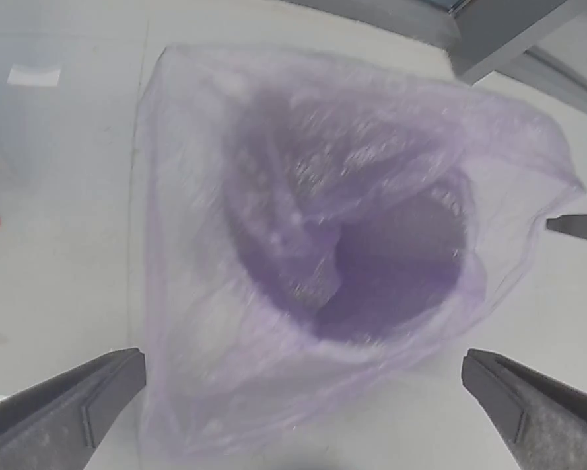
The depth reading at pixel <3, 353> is 310 mm.
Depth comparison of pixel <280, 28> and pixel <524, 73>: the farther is pixel <524, 73>.
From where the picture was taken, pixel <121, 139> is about 396 mm away.
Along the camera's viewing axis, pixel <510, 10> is 518 mm out.
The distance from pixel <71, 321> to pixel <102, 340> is 41 mm.
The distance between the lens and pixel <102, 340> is 360 mm.
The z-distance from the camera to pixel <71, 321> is 349 mm.
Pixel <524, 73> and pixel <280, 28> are 714 mm apart.
